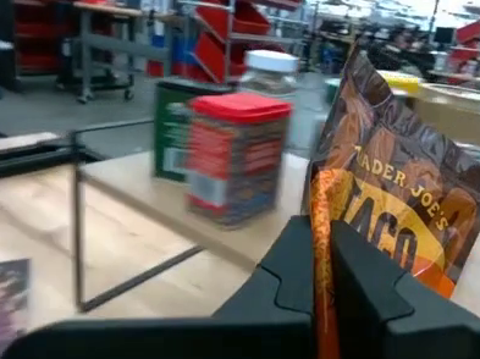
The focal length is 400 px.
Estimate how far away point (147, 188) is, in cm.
30.9
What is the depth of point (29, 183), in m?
0.60
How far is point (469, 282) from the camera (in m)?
0.25
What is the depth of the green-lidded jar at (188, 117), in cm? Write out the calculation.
Real size: about 8.1 cm
Endpoints: (178, 181), (195, 82)
Size in pixels = sqrt((195 - 178)^2 + (181 - 82)^2) = 100 px
Depth = focal length * real size / size in pixels = 400 * 8.1 / 100 = 32.4 cm
